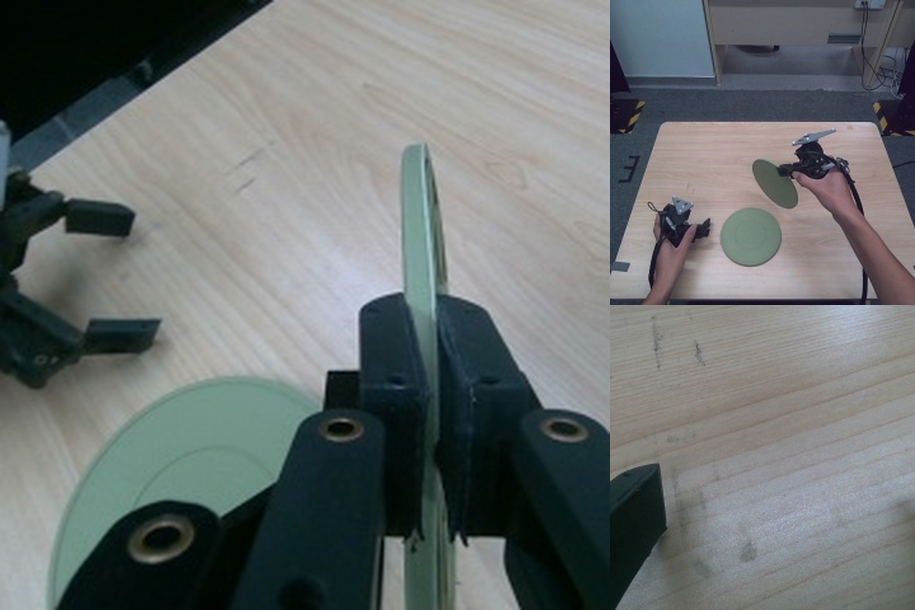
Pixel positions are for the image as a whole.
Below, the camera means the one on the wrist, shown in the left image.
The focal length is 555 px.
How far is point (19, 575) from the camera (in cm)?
27.4
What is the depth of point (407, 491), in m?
0.08
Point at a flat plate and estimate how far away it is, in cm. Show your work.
Pixel: (194, 463)
Opposite edges: (56, 530), (306, 394)
Size in the image = sqrt((306 - 56)**2 + (530 - 394)**2) = 285 px
Real size ~ 14.1 cm
Depth = focal length * real size / size in the image = 555 * 14.1 / 285 = 27.5 cm
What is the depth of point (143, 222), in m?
0.38
